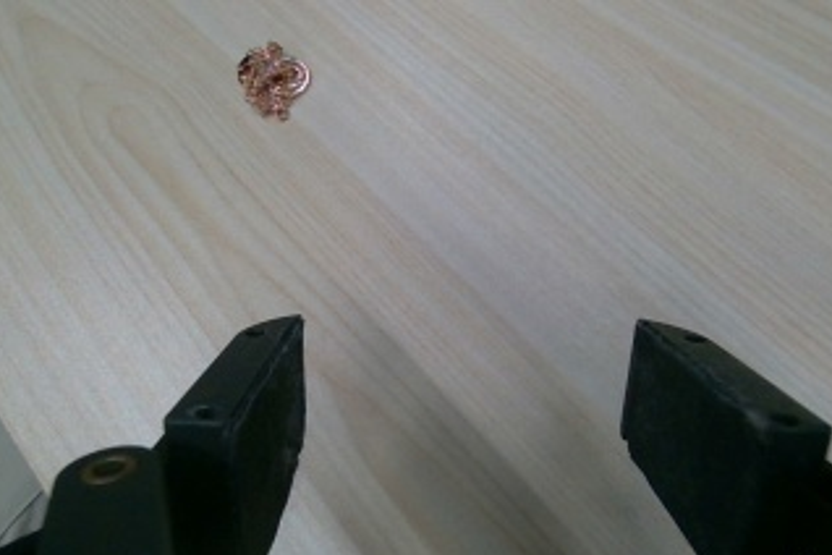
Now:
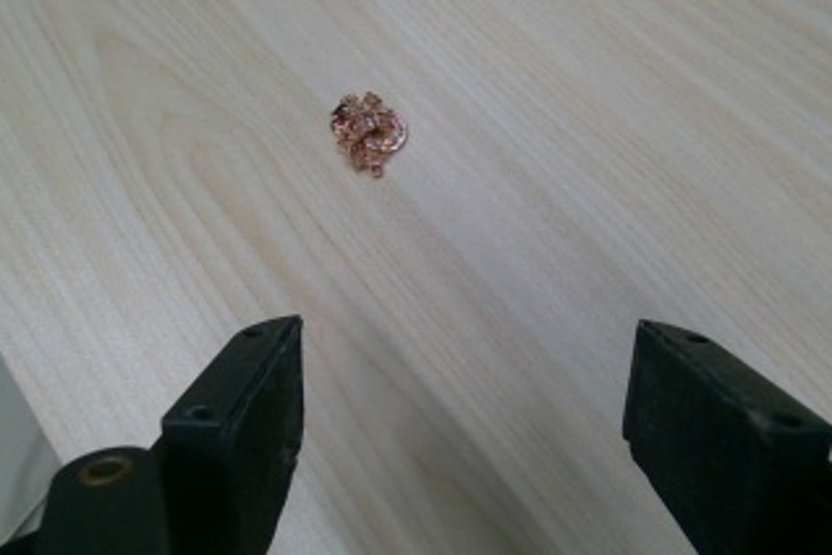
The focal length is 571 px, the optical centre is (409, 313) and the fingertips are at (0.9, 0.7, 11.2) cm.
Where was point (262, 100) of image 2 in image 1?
[174, 61]
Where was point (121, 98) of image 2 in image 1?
[43, 72]
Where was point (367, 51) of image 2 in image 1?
[272, 7]
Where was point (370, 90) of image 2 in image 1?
[271, 39]
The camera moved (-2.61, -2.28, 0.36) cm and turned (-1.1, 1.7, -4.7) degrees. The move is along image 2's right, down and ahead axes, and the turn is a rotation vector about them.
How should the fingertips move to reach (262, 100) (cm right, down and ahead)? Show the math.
In image 1: (174, 61)
Lens distortion: small
Without the rotation = (174, 61) rotated by (1.1, -1.7, 4.7) degrees = (174, 25)
Shift in x = 174 − 262 = -88 px
Pixels from centre = 174 − 409 = -235 px
Depth = (focal length × move right − pixels from centre × move ahead) ÷ shift = (571 × (-2.61) − (-235) × 0.36) ÷ (-88) = (-1490.31 − (-84.6)) ÷ (-88) = -1405.71 ÷ (-88) = 16.0 cm
Right of the camera = (x − centre x) × depth ÷ focal length = (262 − 409) × 16.0 ÷ 571 = -4.1 cm
Down from the camera = (y − centre y) × depth ÷ focal length = (100 − 313) × 16.0 ÷ 571 = -6.0 cm
From the fingertips = (right, down, depth) − fingertips = (-4.1, -6.0, 16.0) − (0.9, 0.7, 11.2) = (-5.0, -6.7, 4.8) cm
Would closing now pinch that exact spot? no
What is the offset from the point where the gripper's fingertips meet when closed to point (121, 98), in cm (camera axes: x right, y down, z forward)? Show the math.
In image 1: (43, 72)
Lens distortion: small
Without the rotation = (43, 72) rotated by (1.1, -1.7, 4.7) degrees = (37, 23)
Shift in x = 37 − 121 = -84 px
Pixels from centre = 37 − 409 = -372 px
Depth = (focal length × move right − pixels from centre × move ahead) ÷ shift = (571 × (-2.61) − (-372) × 0.36) ÷ (-84) = (-1490.31 − (-133.92)) ÷ (-84) = -1356.39 ÷ (-84) = 16.1 cm
Right of the camera ≈ -8.2 cm
Down from the camera ≈ -6.2 cm
From the fingertips = (right, down, depth) − fingertips = (-8.2, -6.2, 16.1) − (0.9, 0.7, 11.2) = (-9.1, -6.9, 4.9) cm
Would closing now pinch that exact spot? no
